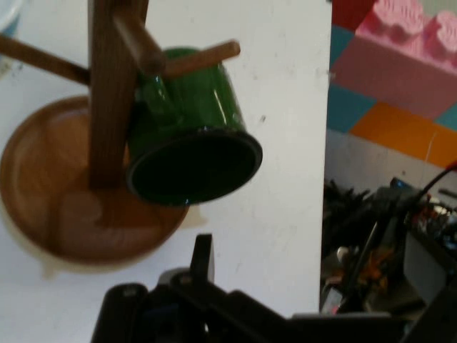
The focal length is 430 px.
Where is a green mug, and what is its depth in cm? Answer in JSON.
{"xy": [194, 153], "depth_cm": 32.5}
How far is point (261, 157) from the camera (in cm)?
29.1
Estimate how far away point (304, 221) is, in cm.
40.3
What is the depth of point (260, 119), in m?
0.443
